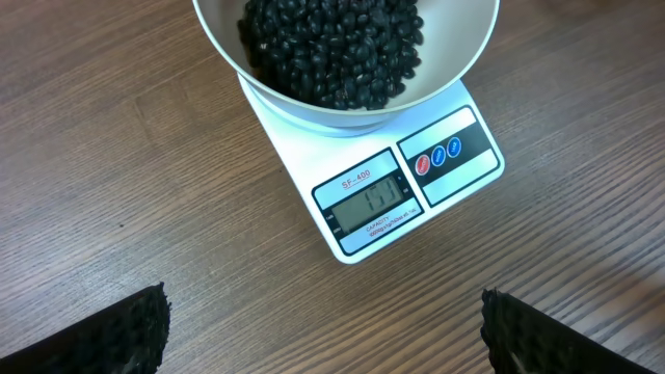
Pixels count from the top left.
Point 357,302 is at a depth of 25.4 centimetres.
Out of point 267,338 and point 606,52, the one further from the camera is point 606,52.
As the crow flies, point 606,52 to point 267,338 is 38.3 centimetres.
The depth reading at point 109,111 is 25.9 centimetres.
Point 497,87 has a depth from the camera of 29.0 centimetres.
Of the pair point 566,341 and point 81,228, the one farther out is point 81,228.
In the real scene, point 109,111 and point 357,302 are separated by 24.1 centimetres, point to point.
